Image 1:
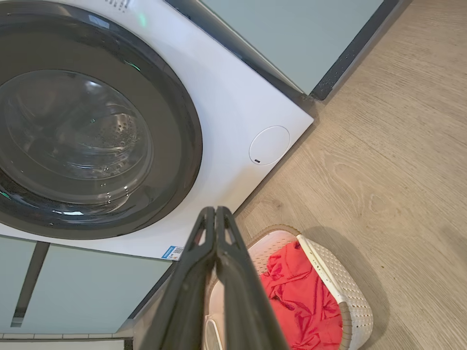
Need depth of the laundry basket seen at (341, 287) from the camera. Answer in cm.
About 36.1cm
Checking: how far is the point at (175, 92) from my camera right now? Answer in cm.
About 41.7cm
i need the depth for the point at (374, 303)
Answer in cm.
About 42.9cm
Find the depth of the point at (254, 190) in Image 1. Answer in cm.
About 74.1cm
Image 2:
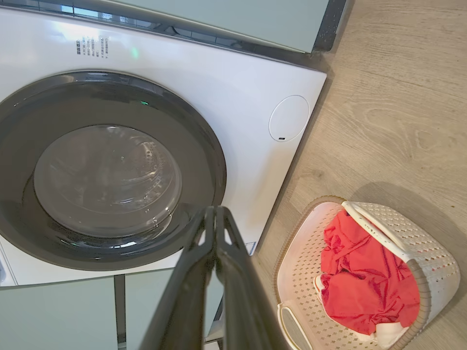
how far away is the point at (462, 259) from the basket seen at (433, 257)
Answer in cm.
About 8.8cm
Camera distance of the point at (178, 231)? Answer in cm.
About 62.0cm
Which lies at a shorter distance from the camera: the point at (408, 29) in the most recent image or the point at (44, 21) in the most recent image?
The point at (44, 21) in the most recent image
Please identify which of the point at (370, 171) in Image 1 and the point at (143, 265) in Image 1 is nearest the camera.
The point at (370, 171) in Image 1
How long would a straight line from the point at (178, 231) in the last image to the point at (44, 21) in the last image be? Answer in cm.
About 49.9cm
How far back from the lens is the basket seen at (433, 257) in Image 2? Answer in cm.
About 33.5cm
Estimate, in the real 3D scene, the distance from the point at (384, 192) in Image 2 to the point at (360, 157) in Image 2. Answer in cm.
About 8.7cm
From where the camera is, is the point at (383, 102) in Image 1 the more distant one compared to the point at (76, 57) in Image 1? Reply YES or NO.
YES
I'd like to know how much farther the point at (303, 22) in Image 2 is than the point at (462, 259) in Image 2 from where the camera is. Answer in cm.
About 12.4cm
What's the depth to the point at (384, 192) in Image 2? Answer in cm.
About 48.6cm
